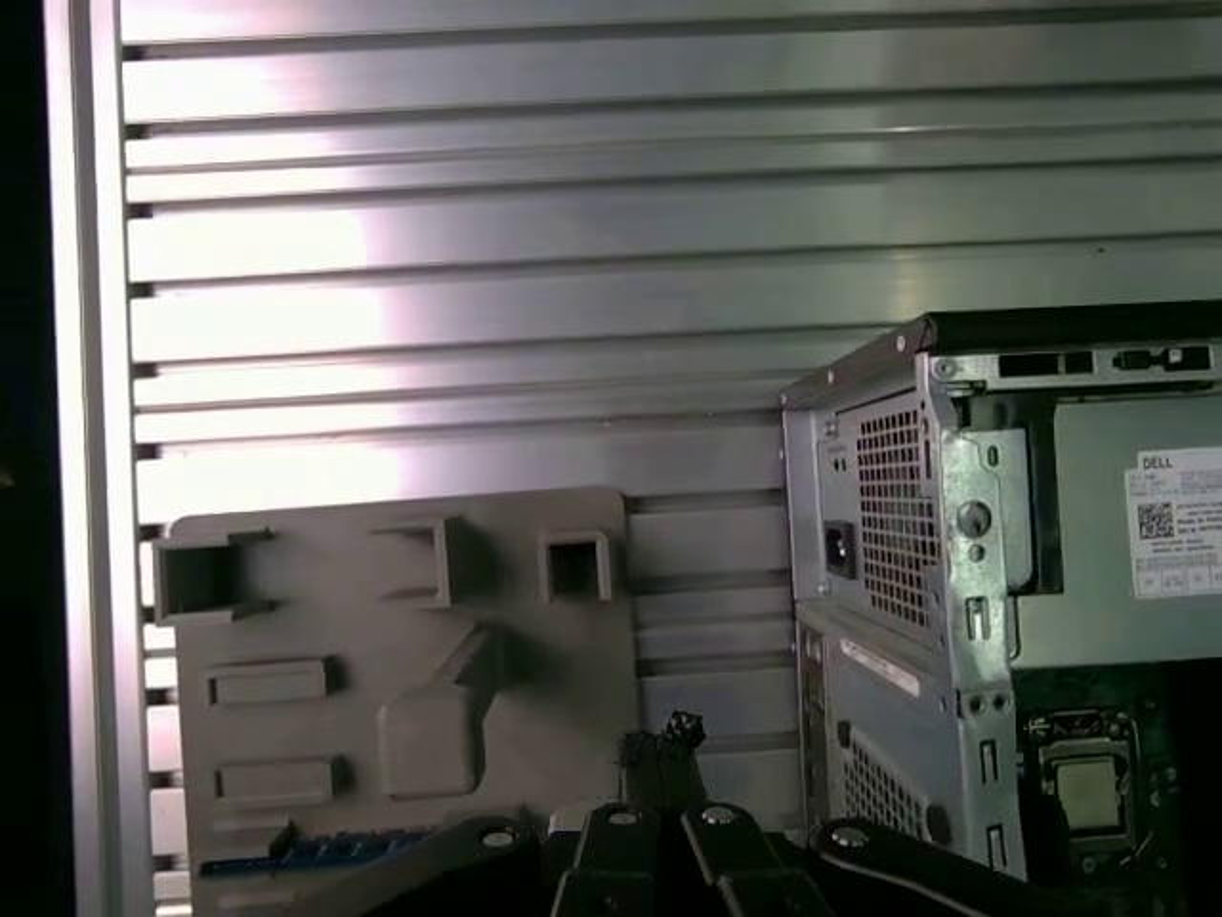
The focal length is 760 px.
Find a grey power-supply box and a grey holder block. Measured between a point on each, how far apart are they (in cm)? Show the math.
Grey power-supply box: pixel (1003, 476), depth: about 20.3 cm
Grey holder block: pixel (430, 730), depth: about 22.2 cm
Difference in the image plane: about 17.6 cm
Depth difference = 22.2 - 20.3 = 1.9 cm
Straight-line distance = sqrt(difference in the image plane^2 + depth difference^2) = sqrt(17.6^2 + 1.9^2) = 17.7 cm
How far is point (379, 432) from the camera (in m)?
0.369
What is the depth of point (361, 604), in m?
0.358
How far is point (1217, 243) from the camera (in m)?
0.382
